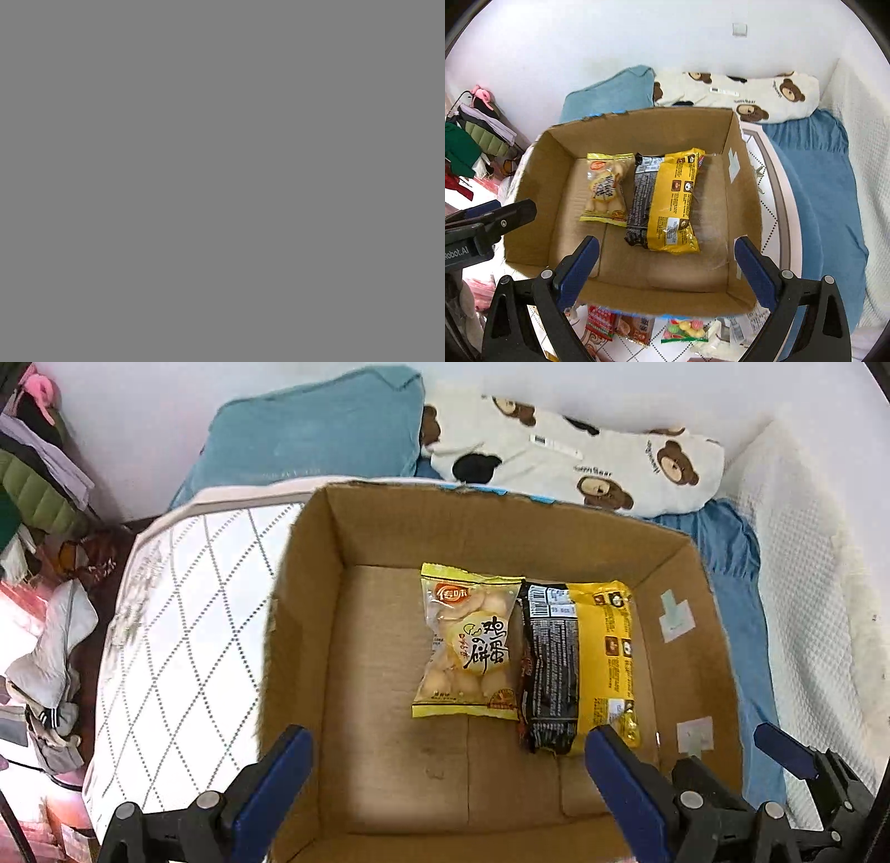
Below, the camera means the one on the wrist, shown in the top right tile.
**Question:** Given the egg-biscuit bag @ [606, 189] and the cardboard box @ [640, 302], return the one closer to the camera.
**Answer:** The cardboard box.

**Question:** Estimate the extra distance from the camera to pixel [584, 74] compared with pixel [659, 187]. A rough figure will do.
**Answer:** 24 inches.

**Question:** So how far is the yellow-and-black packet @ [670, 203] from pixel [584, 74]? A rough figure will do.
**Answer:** 45 inches.

